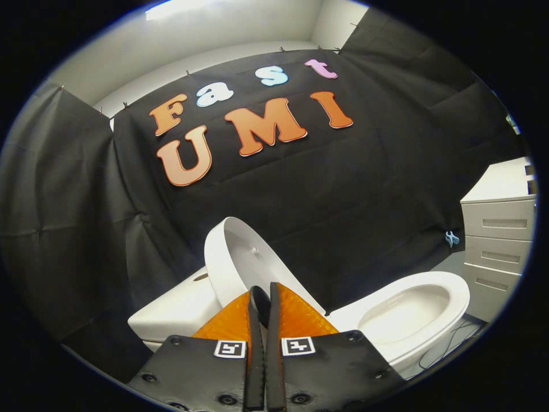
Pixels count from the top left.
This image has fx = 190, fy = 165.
Is the gap between the camera and pixel x=347, y=127 smaller than 2100 millimeters? Answer yes or no. -> Yes
Give me the range from the camera to pixel x=257, y=112. -> 931 millimeters
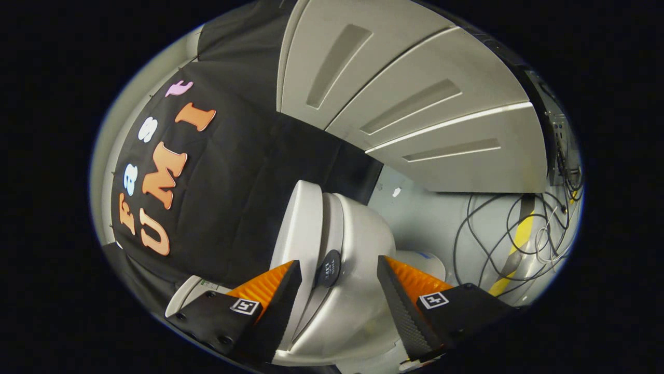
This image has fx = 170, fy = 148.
Is the gap between the camera and pixel x=471, y=270 smaller than 620 millimeters? Answer yes or no. -> Yes
Give me the range from the camera to pixel x=370, y=199. -> 947 millimeters
